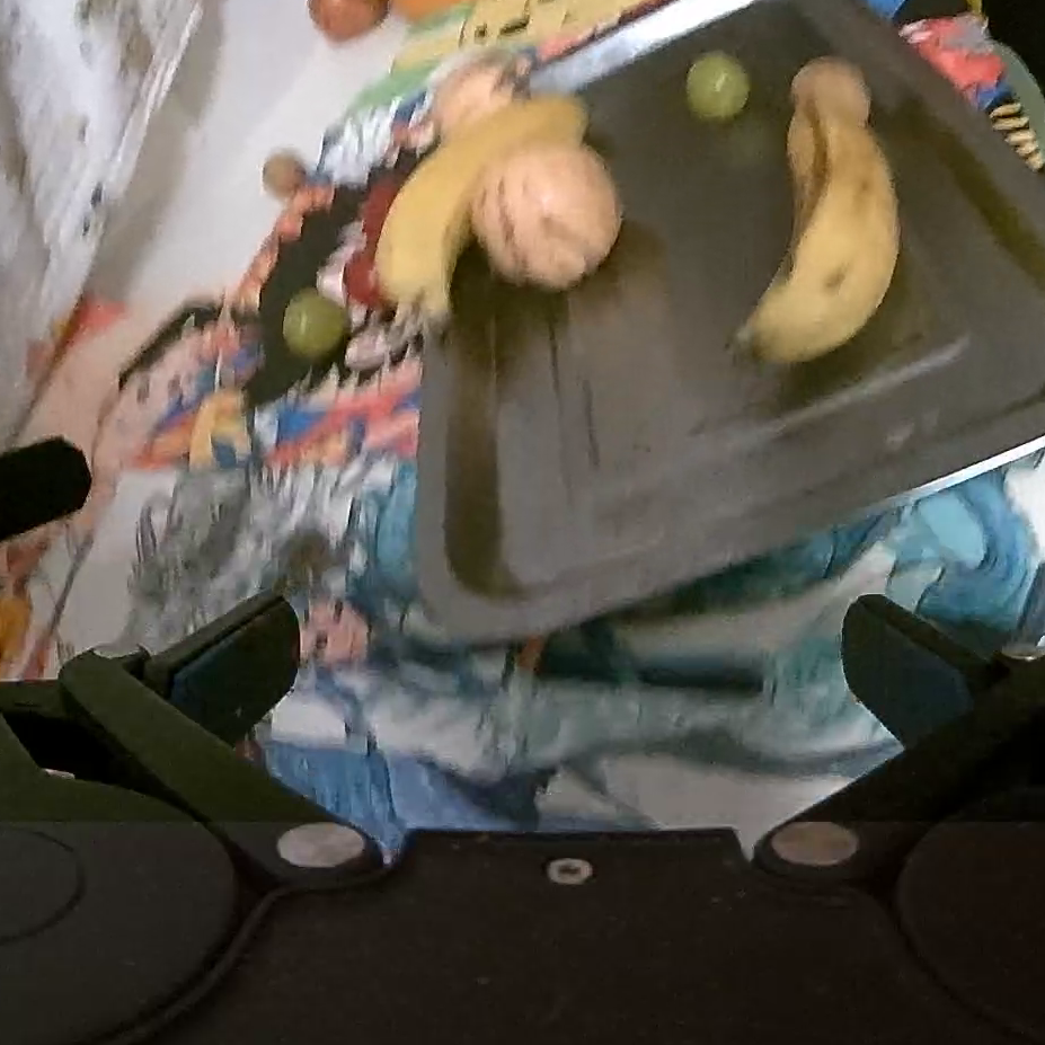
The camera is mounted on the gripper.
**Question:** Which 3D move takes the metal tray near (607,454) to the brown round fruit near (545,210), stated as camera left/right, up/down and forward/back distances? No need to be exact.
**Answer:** 19 mm left, 78 mm up, 29 mm forward.

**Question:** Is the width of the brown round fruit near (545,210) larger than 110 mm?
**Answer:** Nope.

